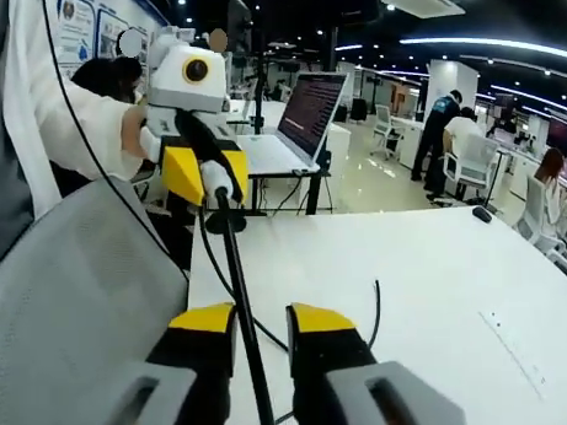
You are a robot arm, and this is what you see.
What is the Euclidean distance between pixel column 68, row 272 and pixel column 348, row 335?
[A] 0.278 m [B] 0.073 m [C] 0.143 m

[A] 0.278 m

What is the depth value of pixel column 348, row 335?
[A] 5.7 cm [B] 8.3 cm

[B] 8.3 cm

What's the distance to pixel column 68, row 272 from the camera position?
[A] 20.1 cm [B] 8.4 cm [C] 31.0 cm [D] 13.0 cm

[A] 20.1 cm

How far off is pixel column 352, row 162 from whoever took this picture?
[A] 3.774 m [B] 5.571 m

[A] 3.774 m

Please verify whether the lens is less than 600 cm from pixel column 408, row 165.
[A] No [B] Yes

[B] Yes

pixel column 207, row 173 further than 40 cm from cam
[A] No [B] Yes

[A] No

